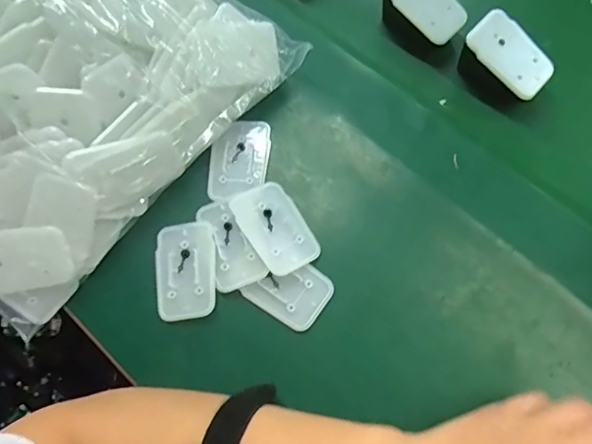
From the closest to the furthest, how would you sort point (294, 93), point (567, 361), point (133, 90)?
point (567, 361)
point (133, 90)
point (294, 93)

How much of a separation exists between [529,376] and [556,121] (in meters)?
0.54

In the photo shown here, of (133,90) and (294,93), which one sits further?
(294,93)

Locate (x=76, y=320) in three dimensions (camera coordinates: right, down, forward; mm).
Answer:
(-153, 69, 336)

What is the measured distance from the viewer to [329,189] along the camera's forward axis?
35.6cm

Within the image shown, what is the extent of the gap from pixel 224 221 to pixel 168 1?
15.5 cm

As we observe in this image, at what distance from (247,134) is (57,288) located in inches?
6.90

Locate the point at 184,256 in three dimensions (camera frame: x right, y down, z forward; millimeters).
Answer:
(-80, 25, 345)

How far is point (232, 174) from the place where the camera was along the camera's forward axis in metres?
0.36

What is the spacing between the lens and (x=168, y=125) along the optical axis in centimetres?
33.6

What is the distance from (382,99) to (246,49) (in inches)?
4.36

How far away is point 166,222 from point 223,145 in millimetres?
73

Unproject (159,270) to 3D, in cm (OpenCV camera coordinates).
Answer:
(-9.8, 3.5, 34.4)

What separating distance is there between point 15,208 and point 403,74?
30.1cm

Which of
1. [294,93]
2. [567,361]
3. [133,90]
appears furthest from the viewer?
[294,93]

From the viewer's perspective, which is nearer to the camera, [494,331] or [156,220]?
[494,331]

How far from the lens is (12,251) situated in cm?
32.2

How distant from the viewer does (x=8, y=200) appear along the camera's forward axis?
0.32m

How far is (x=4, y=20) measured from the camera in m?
0.31

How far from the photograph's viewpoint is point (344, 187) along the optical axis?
1.161 ft

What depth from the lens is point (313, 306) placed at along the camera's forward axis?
330 millimetres

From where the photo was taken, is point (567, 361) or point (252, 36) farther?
point (252, 36)

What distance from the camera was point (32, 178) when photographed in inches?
12.40
